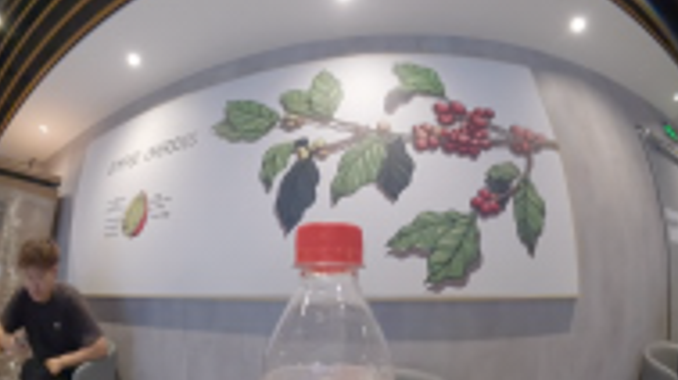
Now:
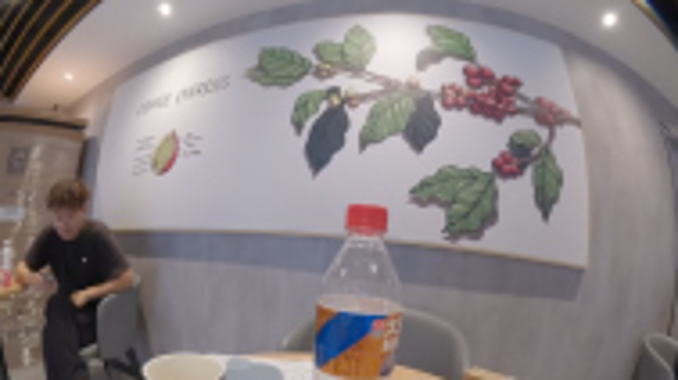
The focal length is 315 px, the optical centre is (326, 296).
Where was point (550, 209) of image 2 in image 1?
[535, 242]
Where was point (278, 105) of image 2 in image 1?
[245, 161]
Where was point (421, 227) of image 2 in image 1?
[402, 280]
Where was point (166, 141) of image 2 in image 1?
[136, 202]
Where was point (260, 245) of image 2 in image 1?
[235, 311]
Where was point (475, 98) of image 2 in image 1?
[447, 136]
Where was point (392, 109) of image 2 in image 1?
[363, 157]
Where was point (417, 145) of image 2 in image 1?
[392, 193]
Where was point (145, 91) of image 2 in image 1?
[115, 148]
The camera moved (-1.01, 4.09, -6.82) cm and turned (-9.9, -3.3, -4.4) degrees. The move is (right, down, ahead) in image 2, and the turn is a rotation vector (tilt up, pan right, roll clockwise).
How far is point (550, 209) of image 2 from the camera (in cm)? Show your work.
Same point in image 1: (535, 242)
Lens distortion: too large to triangulate
Depth ~ 105.4 cm
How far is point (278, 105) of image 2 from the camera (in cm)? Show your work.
Same point in image 1: (245, 161)
Lens distortion: too large to triangulate
Depth ~ 130.3 cm
